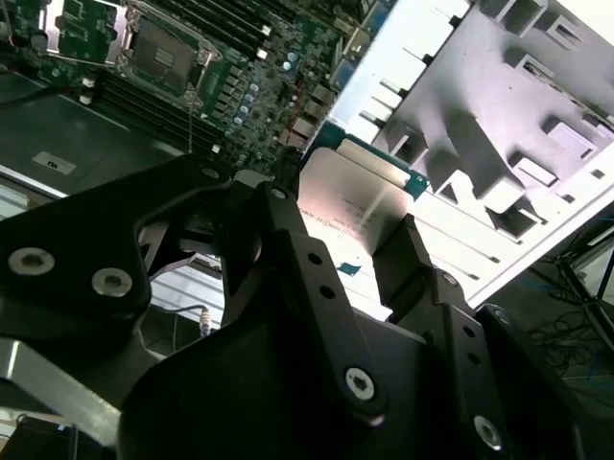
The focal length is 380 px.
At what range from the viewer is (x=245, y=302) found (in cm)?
9.5

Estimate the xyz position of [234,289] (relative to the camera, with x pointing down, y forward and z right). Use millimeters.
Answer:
(17, 107, -20)

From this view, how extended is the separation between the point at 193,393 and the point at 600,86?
0.466m

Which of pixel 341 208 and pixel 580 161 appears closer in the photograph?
pixel 341 208

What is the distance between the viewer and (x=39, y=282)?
0.060 meters

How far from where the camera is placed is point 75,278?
6.3 cm

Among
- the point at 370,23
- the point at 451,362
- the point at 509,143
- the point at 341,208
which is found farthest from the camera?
the point at 509,143

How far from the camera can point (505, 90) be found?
38.1cm

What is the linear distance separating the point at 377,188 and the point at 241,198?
59mm

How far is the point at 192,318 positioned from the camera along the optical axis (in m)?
0.662

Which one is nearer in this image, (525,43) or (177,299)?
(525,43)

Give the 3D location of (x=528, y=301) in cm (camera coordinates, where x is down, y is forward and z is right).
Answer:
(32.9, 169.6, 100.1)

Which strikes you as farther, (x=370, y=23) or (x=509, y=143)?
(x=509, y=143)

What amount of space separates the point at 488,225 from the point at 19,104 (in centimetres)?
54.0

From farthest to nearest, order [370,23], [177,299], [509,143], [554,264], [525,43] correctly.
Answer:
[554,264]
[177,299]
[509,143]
[525,43]
[370,23]

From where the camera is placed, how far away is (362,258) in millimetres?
155

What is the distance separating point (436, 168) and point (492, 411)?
1.273 ft

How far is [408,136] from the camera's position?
1.298ft

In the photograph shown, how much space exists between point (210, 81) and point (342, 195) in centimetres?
29.5

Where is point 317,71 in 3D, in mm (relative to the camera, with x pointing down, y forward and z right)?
(-153, 369, 11)

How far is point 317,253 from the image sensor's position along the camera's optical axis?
0.092m

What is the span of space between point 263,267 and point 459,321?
5.2 centimetres

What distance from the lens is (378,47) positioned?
219 mm
